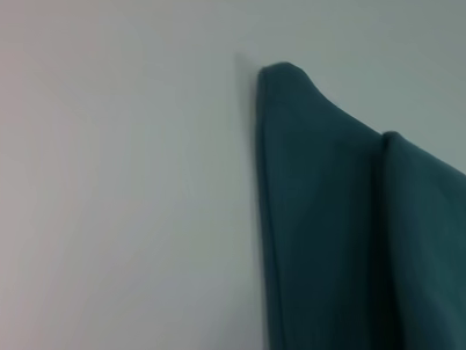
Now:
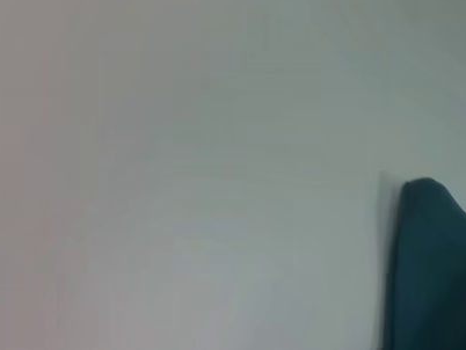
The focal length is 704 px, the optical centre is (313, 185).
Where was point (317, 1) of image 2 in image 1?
out of view
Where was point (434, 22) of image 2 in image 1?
out of view
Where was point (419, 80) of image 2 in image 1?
out of view
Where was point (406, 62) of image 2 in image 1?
out of view
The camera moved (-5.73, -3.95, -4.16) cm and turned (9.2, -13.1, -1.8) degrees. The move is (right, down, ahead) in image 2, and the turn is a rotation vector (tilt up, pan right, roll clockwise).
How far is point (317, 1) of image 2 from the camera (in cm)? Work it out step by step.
In image 1: out of view, so can't triangulate
Depth by eye ≈ 42.7 cm
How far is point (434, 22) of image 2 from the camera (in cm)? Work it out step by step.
In image 1: out of view, so can't triangulate
Depth by eye ≈ 51.8 cm
